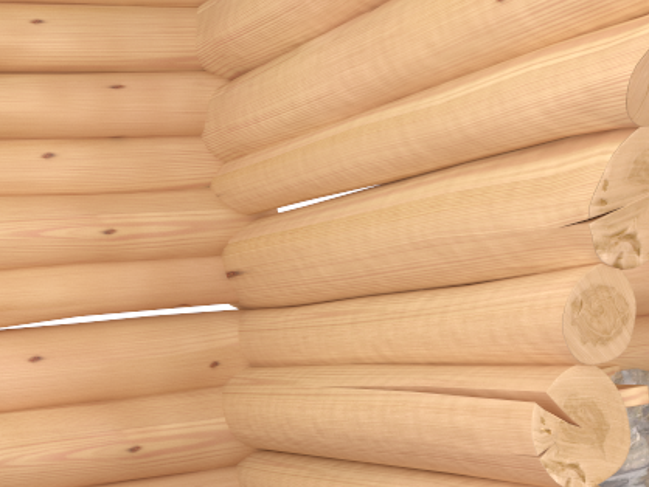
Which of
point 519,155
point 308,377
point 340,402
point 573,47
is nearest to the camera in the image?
point 573,47

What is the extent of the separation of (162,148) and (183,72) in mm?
437

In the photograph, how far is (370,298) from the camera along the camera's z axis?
643cm

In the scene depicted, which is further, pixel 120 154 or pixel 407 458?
pixel 120 154

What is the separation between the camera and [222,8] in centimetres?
733

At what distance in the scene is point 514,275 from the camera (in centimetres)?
531

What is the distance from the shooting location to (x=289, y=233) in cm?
685

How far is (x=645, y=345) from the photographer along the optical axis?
661 centimetres

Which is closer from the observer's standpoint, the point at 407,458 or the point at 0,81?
the point at 407,458

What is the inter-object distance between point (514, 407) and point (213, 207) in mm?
3119

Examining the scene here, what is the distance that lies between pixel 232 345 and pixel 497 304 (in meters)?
2.74

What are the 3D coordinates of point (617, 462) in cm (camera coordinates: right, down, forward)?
(107, 81, 495)

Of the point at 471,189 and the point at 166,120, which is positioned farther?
the point at 166,120

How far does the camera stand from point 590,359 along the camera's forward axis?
4878mm

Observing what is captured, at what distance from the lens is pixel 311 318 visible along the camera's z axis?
6888 millimetres

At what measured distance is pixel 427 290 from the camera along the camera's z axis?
597 centimetres

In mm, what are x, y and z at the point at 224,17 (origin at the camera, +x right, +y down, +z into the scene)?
(-498, -1143, 7261)

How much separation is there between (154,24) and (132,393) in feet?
6.46

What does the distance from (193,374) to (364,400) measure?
1.86 metres

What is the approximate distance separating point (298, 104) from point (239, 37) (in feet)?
2.54

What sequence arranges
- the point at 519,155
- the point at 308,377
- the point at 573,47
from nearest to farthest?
the point at 573,47 < the point at 519,155 < the point at 308,377

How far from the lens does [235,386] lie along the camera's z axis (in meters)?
7.55

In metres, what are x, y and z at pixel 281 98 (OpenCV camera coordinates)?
(-0.19, -0.69, 6.71)
